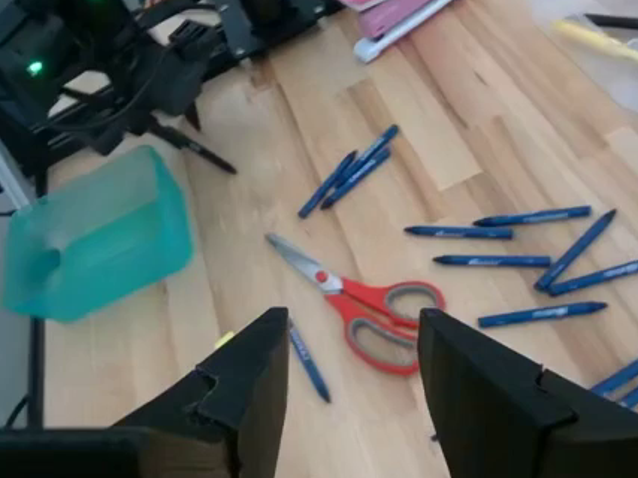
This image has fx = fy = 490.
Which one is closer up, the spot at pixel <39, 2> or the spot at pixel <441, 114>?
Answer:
the spot at pixel <39, 2>
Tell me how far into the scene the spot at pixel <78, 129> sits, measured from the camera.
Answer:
18.1 in
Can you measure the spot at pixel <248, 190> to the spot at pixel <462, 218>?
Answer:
8.6 in
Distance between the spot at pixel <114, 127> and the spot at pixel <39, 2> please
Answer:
4.7 in
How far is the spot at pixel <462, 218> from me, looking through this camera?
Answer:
16.2 in
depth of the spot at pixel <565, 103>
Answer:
17.1 in
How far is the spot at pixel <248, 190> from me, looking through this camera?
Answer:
19.9 in
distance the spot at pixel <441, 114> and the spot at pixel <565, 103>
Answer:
4.3 in
